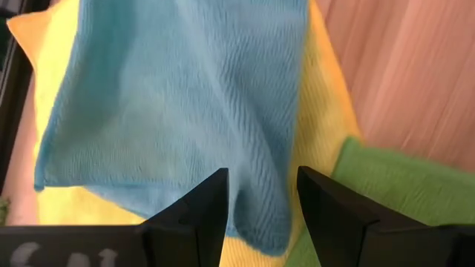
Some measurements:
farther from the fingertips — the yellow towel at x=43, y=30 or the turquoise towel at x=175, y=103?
The yellow towel.
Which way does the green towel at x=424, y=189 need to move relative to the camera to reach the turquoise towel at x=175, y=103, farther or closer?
Farther.
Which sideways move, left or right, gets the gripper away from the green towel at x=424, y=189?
Left.
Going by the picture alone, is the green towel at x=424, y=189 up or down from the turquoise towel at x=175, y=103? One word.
Down.
